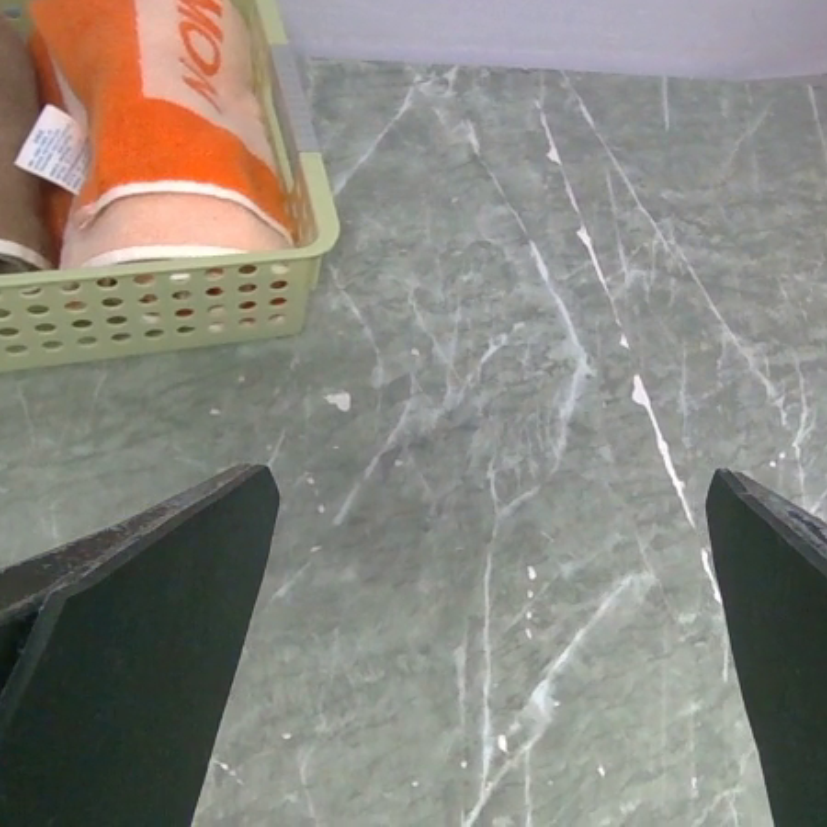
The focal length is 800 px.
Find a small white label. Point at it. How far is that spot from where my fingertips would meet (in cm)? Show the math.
Where the fingertips would meet: pixel (487, 484), depth ≈ 14.9 cm
Small white label: pixel (54, 155), depth ≈ 37.3 cm
Forward = object depth - fingertip depth = 37.3 - 14.9 = 22.4 cm
Right of the fingertips ≈ -21.5 cm
Down from the fingertips ≈ -12.9 cm
Total distance = √(forward² + right² + down²) = √(22.4² + (-21.5)² + (-12.9)²) = 33.6 cm
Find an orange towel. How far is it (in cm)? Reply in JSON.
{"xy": [140, 45], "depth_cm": 38.2}
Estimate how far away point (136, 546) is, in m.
0.100
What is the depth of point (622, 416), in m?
0.469
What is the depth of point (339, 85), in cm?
53.8
